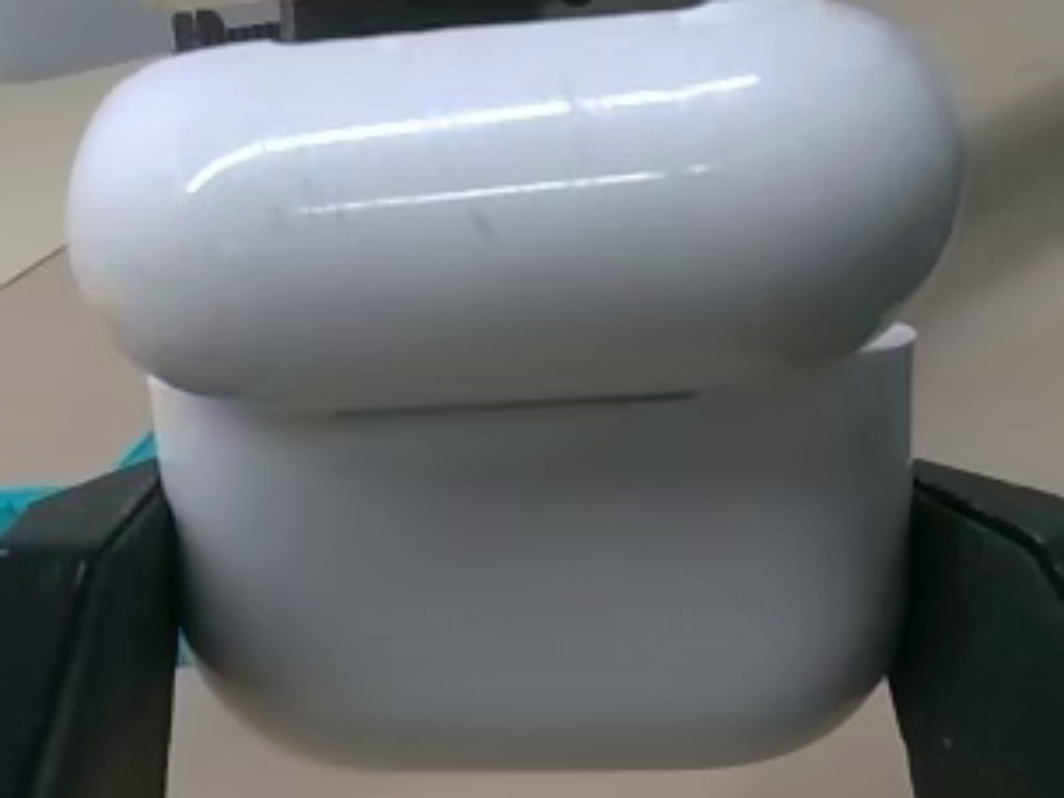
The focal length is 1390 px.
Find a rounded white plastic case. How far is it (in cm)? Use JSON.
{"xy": [505, 316], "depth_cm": 7.2}
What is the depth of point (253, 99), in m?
0.075
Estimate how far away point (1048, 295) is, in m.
0.247
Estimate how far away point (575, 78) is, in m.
0.072
